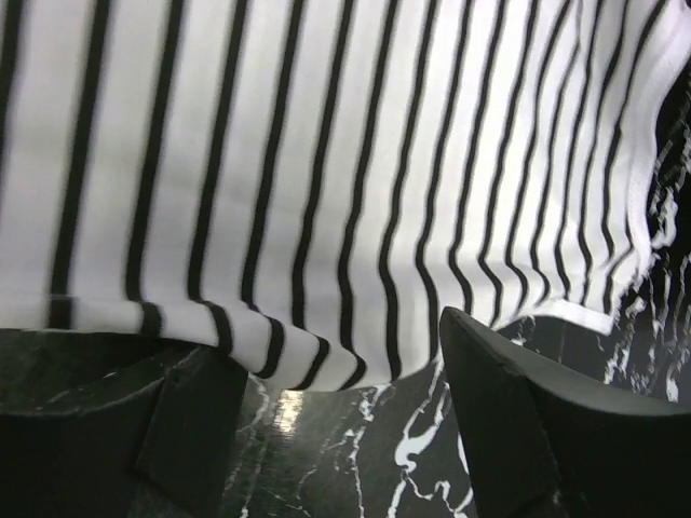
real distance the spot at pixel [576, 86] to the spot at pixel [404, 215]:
12.6 cm
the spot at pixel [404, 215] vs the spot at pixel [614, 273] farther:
the spot at pixel [614, 273]
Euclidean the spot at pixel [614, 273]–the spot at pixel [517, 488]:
19.8 cm
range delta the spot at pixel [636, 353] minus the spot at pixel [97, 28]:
17.8 cm
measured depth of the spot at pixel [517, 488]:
8.7 cm
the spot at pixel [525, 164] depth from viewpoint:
21.2 cm
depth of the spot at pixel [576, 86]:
21.9 cm
